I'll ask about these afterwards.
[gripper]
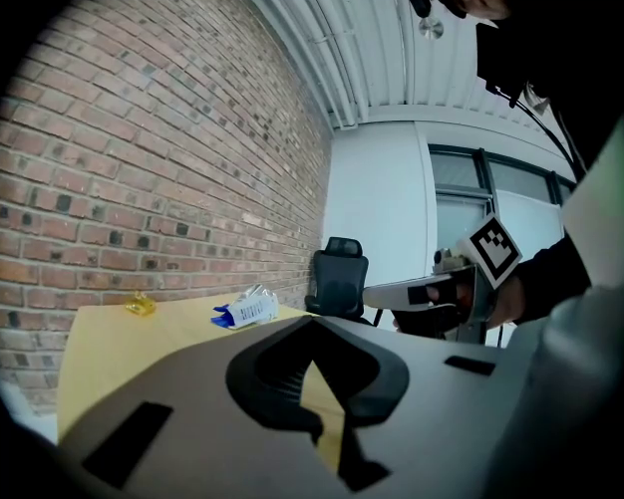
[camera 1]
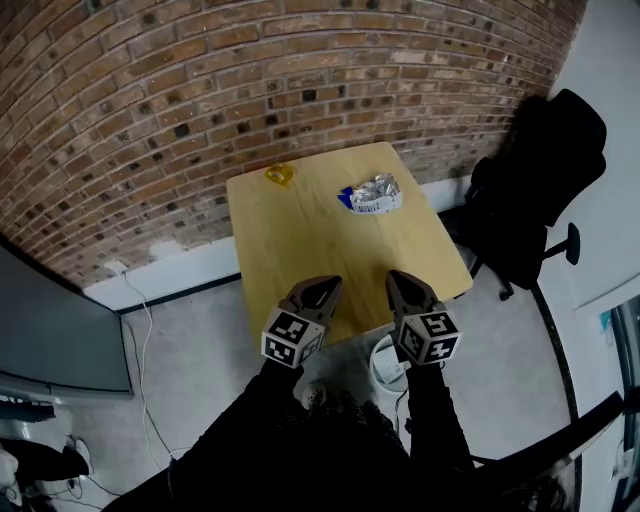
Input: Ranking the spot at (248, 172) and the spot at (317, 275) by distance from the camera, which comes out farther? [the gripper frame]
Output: The spot at (317, 275)
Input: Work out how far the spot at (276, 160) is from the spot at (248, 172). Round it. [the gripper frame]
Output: 25 cm
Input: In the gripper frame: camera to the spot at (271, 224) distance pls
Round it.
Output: 85 cm
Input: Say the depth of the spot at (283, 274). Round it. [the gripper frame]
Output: 101 cm
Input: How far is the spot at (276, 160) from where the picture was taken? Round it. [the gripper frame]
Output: 80 cm
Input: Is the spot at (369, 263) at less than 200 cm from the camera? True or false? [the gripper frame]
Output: True
